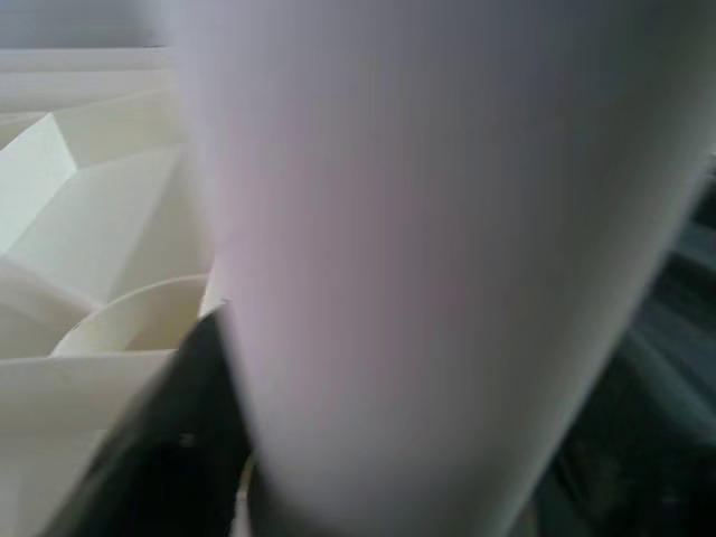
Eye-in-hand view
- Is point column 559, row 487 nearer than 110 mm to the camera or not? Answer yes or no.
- yes
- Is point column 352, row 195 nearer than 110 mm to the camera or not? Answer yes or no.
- yes
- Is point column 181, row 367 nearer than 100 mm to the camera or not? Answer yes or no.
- yes
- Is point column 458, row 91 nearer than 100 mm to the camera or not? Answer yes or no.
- yes
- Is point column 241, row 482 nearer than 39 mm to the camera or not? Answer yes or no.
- no
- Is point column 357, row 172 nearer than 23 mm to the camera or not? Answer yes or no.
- no
